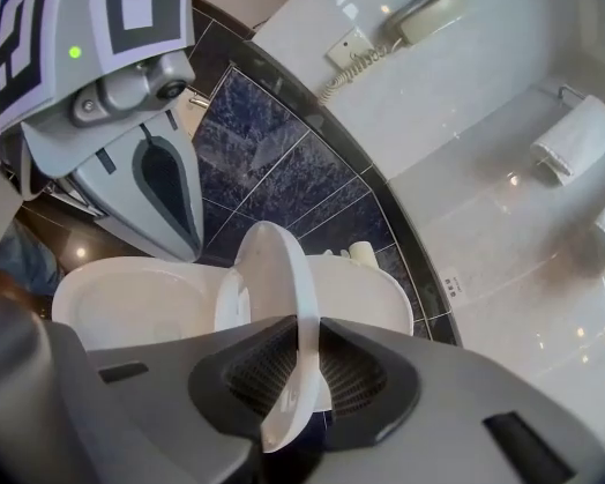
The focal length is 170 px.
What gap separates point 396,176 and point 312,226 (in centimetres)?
40.5

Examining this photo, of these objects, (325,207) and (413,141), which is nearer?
(413,141)

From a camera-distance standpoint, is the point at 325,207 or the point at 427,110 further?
the point at 325,207

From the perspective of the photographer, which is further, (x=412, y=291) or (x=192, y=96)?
(x=412, y=291)

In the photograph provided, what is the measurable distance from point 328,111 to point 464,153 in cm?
43.7

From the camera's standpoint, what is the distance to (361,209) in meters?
0.622

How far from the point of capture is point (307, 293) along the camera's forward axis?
0.119 m

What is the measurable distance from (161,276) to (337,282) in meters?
0.457

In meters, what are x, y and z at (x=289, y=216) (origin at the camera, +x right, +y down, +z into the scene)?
(-0.054, -0.101, 0.690)

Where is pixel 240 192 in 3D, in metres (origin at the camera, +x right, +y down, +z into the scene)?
(-0.207, -0.164, 0.551)

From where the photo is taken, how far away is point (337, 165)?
1.634 feet

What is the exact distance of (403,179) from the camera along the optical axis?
519 millimetres

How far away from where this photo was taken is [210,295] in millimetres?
465

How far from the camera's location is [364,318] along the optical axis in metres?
0.316

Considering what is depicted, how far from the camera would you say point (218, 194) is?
546 mm

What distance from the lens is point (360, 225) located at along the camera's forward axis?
1.992ft

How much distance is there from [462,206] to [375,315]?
382 mm
